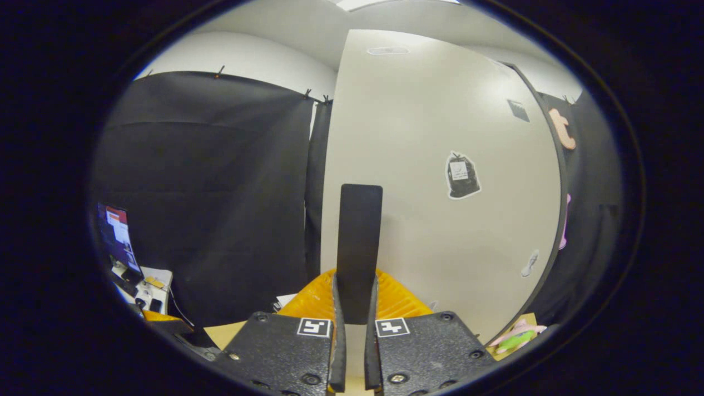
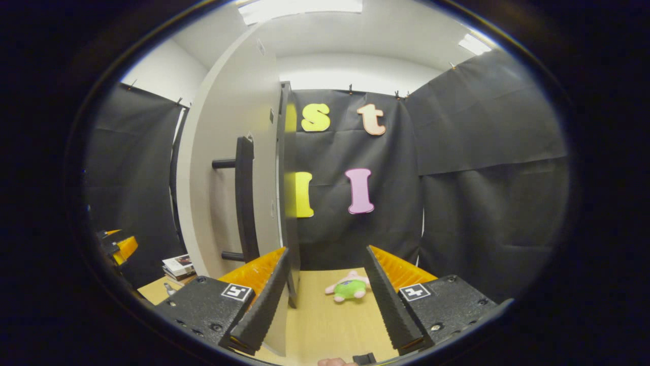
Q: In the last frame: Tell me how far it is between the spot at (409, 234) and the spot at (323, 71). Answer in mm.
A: 1545
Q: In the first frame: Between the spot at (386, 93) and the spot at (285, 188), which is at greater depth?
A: spot at (285, 188)
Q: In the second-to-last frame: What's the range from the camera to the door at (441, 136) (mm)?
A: 159
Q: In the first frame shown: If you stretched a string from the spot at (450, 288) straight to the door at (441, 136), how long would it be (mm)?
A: 185
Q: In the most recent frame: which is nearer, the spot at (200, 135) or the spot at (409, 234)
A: spot at (200, 135)
